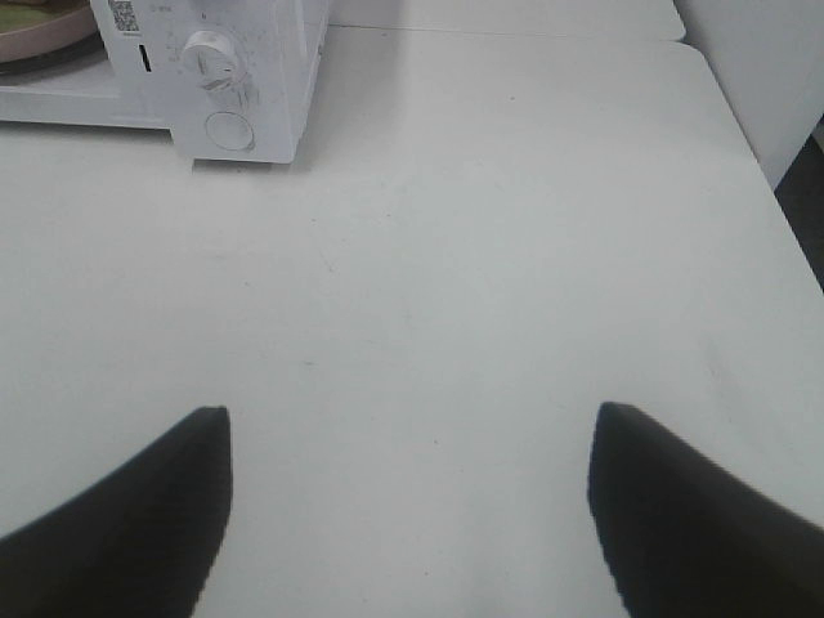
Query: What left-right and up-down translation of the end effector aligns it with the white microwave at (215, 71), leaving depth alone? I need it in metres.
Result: left by 0.124, up by 0.051
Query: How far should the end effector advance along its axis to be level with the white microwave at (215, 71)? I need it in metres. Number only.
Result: 0.360
